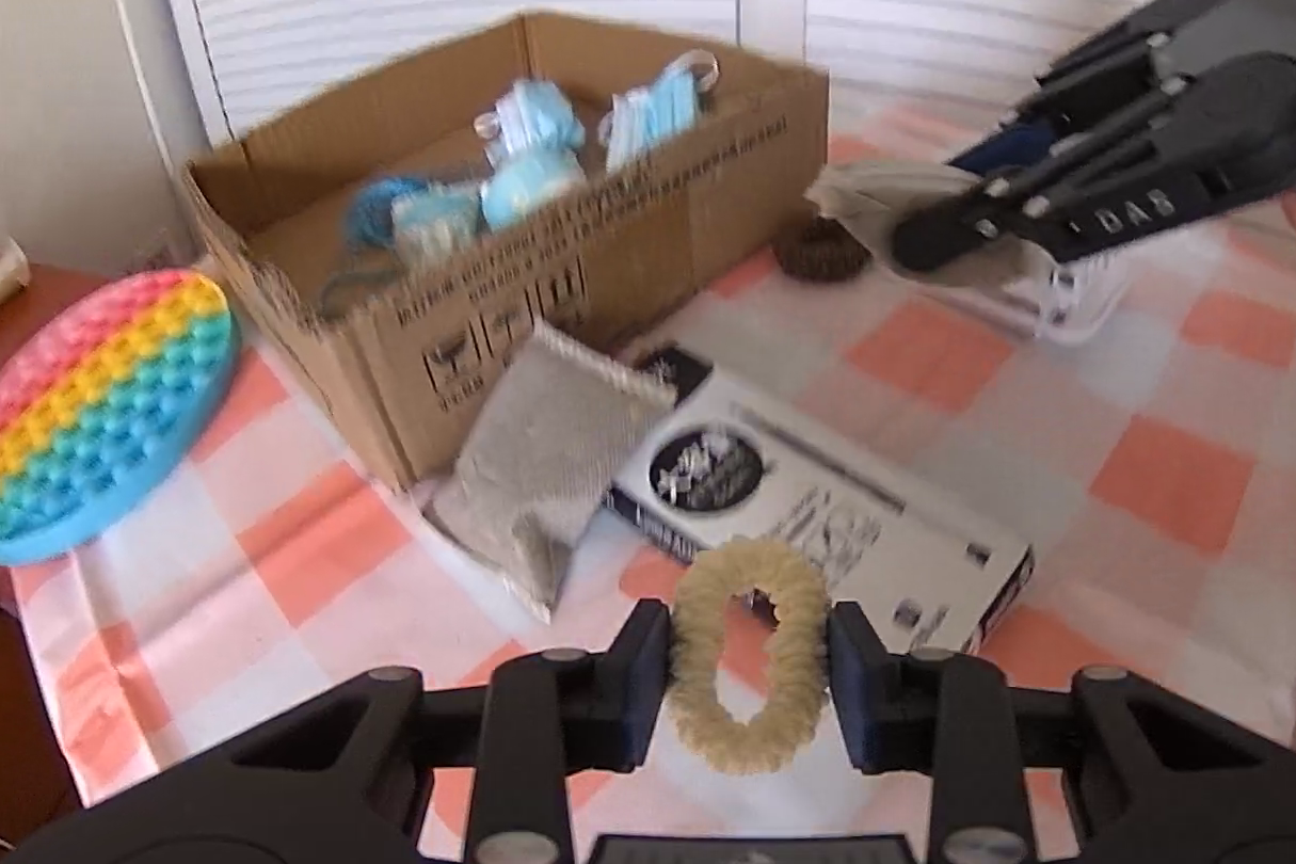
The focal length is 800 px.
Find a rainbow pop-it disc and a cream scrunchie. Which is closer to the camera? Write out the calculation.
Rainbow pop-it disc: at (93, 414), depth: about 28.4 cm
Cream scrunchie: at (750, 563), depth: about 15.1 cm
Depths: 15.1 < 28.4
Closer: cream scrunchie
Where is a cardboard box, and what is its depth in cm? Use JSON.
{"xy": [400, 371], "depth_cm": 24.0}
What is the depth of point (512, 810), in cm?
6.6
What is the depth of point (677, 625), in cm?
14.5
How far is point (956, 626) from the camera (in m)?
0.214
